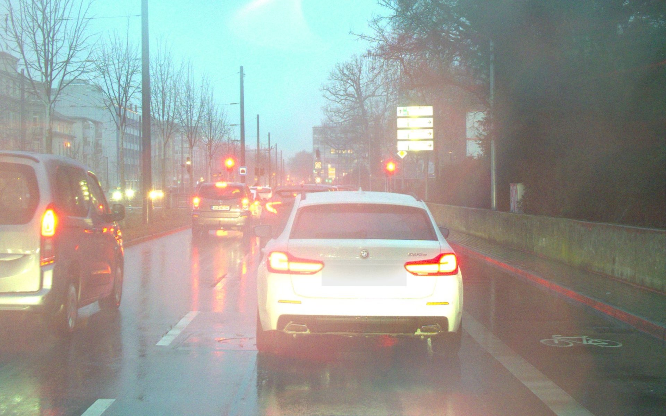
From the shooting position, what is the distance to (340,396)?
31.9ft

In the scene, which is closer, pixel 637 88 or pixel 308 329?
pixel 308 329

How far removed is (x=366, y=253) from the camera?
9.78 m

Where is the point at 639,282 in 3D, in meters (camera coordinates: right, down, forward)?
(4.46, 1.13, 17.21)

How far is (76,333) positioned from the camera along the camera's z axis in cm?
1047

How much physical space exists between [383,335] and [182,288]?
188cm

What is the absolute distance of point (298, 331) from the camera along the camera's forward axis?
9756mm

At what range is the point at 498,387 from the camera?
31.6ft

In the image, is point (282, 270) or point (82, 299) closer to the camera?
point (282, 270)

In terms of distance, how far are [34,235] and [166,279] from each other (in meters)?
1.45

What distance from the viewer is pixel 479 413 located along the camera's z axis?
9688mm

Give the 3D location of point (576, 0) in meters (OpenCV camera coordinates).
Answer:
(6.10, -5.00, 29.50)

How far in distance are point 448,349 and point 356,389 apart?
828 mm

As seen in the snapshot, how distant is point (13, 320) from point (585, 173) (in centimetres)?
1691

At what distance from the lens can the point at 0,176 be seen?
1049cm

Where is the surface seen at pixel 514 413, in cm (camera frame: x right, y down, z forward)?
(148, 168, 957)

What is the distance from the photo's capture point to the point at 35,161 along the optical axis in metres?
10.5

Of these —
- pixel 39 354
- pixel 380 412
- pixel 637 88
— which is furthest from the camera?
pixel 637 88

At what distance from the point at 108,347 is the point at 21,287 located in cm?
92

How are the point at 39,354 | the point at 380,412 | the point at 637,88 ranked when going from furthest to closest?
the point at 637,88, the point at 39,354, the point at 380,412

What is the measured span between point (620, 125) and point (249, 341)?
564 inches

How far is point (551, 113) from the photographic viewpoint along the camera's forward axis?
29141 mm
